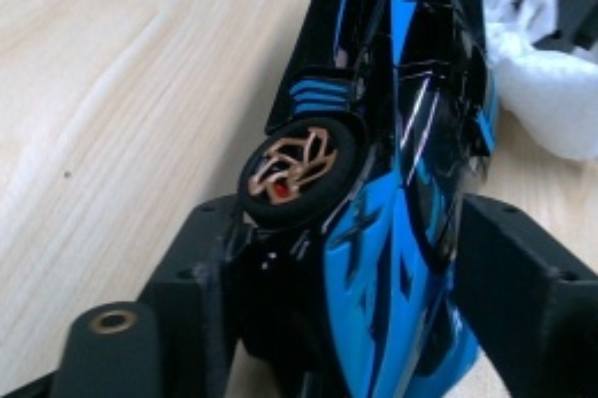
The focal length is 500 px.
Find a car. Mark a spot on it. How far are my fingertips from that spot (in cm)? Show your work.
Where the fingertips would meet: pixel (350, 233), depth ≈ 11.4 cm
Car: pixel (364, 166), depth ≈ 8.1 cm
Ahead = object depth − fingertip depth = 8.1 − 11.4 = -3.3 cm
Right of the fingertips ≈ 0.0 cm
Down from the fingertips ≈ -1.3 cm
Total distance = √(ahead² + right² + down²) = √((-3.3)² + 0.0² + (-1.3)²) = 3.5 cm
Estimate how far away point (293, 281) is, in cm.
7.8
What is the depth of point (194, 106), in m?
0.157
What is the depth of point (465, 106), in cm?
10.2
